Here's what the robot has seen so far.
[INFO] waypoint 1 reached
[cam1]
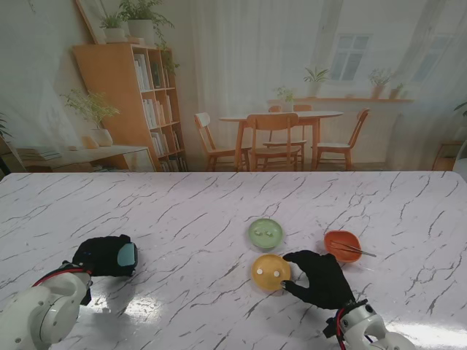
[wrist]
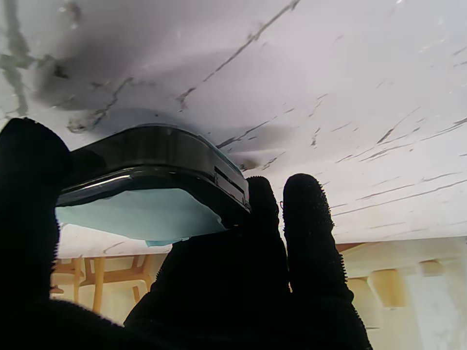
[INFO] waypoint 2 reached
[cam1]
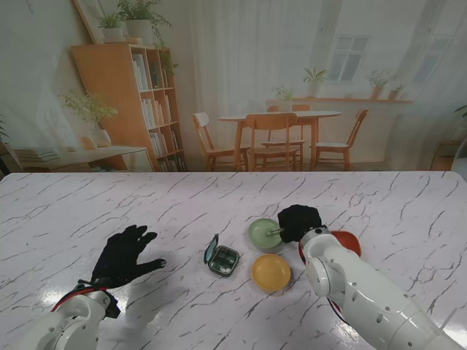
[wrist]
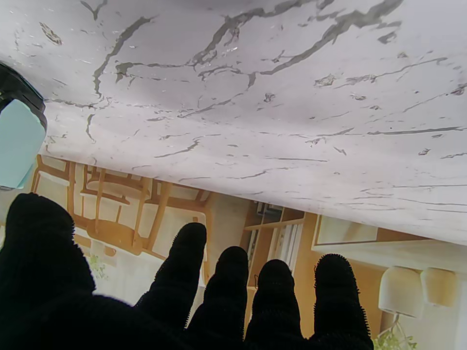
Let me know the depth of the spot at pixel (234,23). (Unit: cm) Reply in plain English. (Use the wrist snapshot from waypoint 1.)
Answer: The camera is 7.0 centimetres from the spot at pixel (234,23).
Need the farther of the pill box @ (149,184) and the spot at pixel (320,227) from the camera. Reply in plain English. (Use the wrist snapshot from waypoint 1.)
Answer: The spot at pixel (320,227) is farther.
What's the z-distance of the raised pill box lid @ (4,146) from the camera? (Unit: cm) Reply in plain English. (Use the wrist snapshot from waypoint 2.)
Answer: Somewhere near 17.7 centimetres.
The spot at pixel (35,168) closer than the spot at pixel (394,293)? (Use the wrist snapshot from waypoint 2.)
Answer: Nope
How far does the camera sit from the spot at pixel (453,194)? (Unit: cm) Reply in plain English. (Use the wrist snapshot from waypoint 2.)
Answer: The camera is 21.1 centimetres from the spot at pixel (453,194).
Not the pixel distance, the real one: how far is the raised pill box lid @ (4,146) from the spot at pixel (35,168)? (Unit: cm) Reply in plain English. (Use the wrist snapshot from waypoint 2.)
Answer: They're about 67.7 centimetres apart.
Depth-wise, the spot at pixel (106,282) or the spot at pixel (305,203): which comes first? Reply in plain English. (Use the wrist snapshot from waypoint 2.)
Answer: The spot at pixel (305,203) is closer.
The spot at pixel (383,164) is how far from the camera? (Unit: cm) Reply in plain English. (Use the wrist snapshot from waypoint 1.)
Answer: Somewhere near 15.7 centimetres.
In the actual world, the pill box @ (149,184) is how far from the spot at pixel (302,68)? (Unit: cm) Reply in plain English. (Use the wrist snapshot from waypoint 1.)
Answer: They're about 6.3 centimetres apart.
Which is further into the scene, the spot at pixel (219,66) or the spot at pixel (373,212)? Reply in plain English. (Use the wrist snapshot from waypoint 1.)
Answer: That would be the spot at pixel (373,212).
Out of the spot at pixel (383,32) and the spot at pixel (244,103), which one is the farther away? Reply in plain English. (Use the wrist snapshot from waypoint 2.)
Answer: The spot at pixel (244,103) is the more distant one.
